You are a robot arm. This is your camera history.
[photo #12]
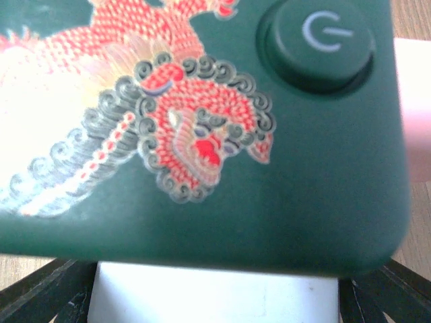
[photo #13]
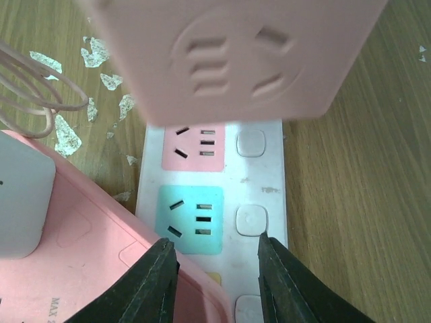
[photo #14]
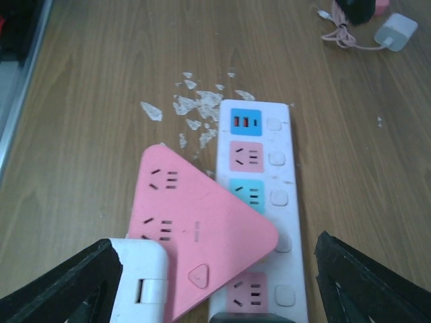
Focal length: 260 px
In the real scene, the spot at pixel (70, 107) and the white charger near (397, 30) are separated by 0.46 meters, point to point.
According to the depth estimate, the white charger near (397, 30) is 0.38 meters from the camera.
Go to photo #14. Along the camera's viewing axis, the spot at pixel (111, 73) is 0.34 meters out.
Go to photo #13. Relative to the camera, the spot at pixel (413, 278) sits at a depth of 0.15 meters.
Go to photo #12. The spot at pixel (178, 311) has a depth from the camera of 0.07 meters.
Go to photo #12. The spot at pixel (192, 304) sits 0.07 meters from the camera.
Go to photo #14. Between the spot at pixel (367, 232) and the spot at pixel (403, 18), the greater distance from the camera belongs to the spot at pixel (403, 18).
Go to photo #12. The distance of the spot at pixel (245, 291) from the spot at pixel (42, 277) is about 0.05 meters.
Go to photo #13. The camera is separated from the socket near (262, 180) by 0.14 meters.
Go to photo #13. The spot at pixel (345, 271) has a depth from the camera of 0.15 meters.
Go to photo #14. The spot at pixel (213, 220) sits 0.21 meters from the camera.
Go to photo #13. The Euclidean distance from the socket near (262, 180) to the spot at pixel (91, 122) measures 0.13 meters.
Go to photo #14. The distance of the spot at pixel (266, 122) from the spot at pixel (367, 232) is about 0.16 meters.
